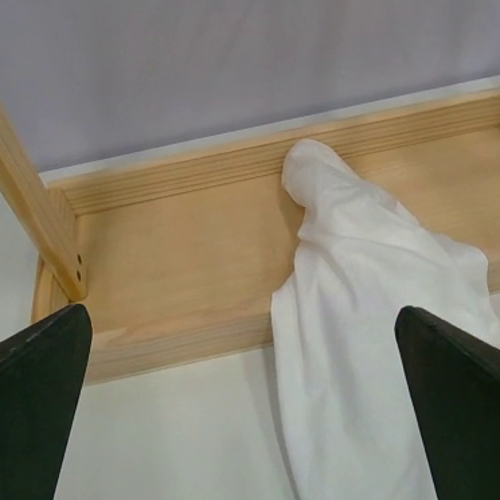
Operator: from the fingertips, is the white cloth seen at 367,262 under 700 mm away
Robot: yep
